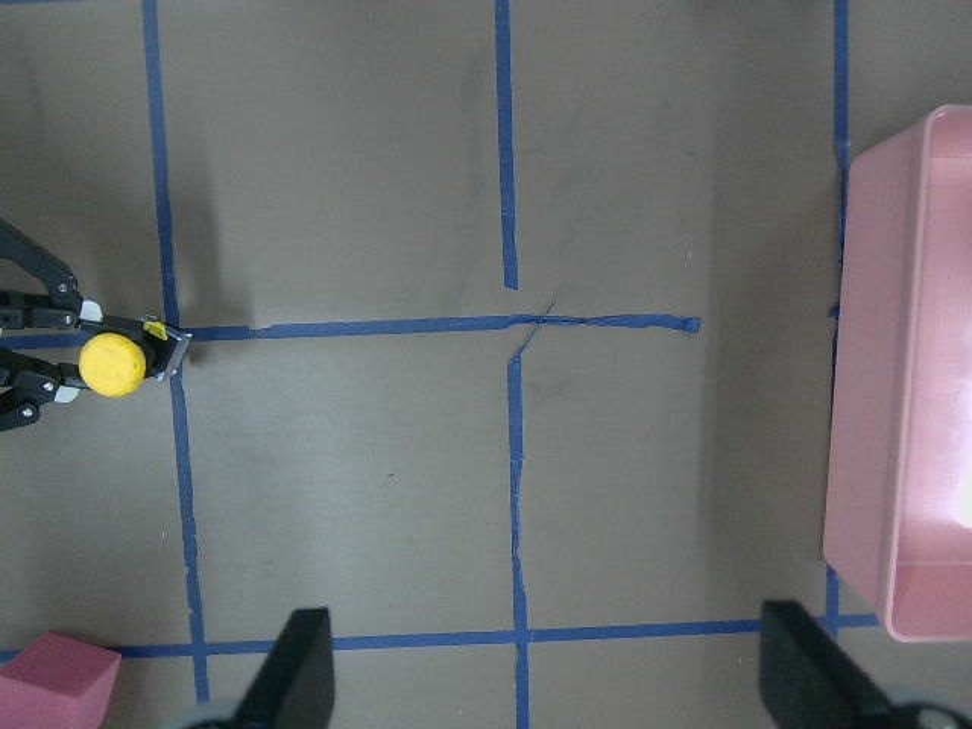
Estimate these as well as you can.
Question: In the camera on the hand, the yellow cap is how much up or down from the gripper center line? [cm]
Answer: Shift 3.5 cm up to line up.

Question: Does the yellow cap sit on the left-hand side of the gripper in this picture? (yes/no)
Answer: Yes

Question: Tell me the along-axis distance from the gripper's tips to the yellow cap. [cm]
Answer: Looks like 25.8 cm.

